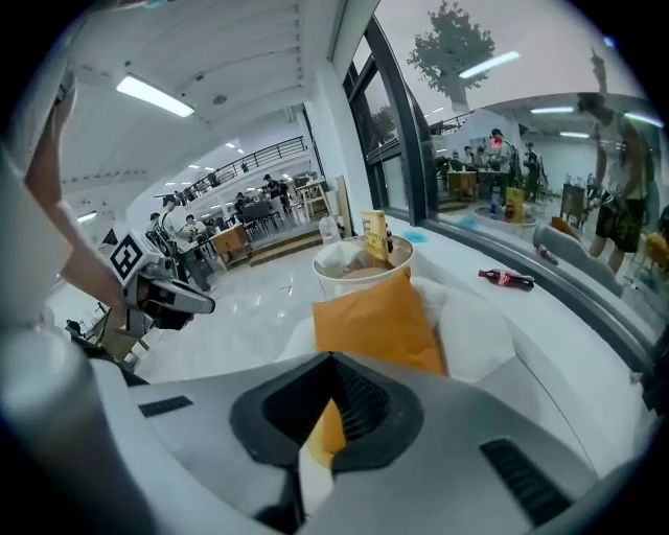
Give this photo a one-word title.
Workspace
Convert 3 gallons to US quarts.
12 quarts
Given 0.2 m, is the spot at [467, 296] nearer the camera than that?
No
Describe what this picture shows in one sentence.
A wide-angle view from a gripper shows an orange package and a white bin beside a window ledge with a dark bottle on it, in a bright indoor space with people and desks in the background.
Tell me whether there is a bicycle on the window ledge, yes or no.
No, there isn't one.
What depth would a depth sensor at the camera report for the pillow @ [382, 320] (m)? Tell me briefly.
The pillow @ [382, 320] appears at a camera distance of 0.401 m.
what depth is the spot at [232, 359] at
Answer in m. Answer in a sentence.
The spot at [232, 359] lies at roughly 1.062 m from the camera.
